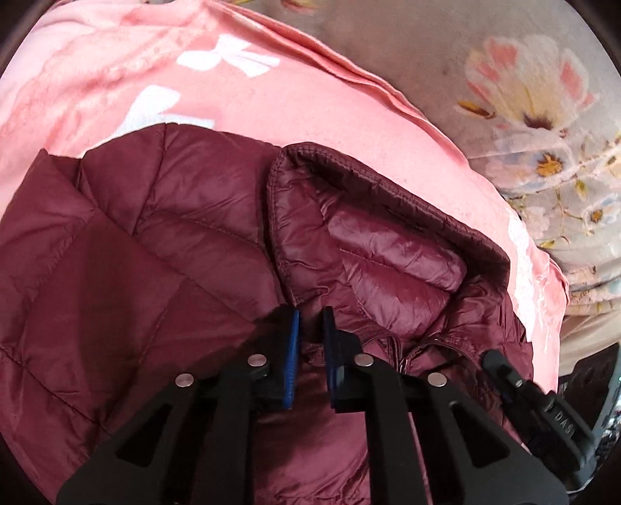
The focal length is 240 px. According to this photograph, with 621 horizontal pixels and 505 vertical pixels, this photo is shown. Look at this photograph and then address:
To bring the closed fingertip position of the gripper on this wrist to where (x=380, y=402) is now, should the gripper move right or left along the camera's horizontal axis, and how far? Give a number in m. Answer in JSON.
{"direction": "right", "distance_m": 0.020}

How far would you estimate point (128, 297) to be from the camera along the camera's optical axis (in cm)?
7.8

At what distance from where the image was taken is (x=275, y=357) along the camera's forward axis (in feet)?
0.260

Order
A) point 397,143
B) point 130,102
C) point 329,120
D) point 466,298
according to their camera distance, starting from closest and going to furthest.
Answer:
point 130,102, point 466,298, point 329,120, point 397,143

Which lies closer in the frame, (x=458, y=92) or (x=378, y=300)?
(x=378, y=300)

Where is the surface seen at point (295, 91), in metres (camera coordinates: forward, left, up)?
(0.199, 0.014, 0.159)

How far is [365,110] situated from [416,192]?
113mm

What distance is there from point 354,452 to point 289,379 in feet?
0.219

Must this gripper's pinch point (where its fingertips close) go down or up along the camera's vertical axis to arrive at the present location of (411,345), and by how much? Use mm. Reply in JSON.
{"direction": "down", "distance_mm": 34}

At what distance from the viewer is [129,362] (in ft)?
0.241

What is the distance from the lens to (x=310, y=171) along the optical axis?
0.451ft

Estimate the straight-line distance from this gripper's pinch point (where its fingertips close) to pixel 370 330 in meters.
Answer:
0.038

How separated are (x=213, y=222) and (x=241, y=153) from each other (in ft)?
0.158

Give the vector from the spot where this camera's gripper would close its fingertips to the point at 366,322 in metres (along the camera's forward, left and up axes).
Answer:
(0.006, -0.034, -0.007)

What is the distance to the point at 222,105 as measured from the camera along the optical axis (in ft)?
0.533

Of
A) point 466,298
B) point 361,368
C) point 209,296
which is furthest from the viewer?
point 466,298

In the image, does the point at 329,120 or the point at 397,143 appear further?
the point at 397,143

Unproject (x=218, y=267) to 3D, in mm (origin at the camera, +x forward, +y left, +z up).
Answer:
(108, 44, -8)

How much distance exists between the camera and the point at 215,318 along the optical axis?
0.097 meters

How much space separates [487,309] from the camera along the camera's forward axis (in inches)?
6.91

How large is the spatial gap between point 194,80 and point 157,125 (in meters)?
0.081

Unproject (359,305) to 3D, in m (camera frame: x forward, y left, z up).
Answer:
(0.144, -0.031, -0.033)

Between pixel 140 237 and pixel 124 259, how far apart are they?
19 mm

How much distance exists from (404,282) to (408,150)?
162 mm

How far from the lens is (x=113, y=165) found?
100mm

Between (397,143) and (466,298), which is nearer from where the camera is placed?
(466,298)

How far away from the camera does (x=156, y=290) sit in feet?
0.288
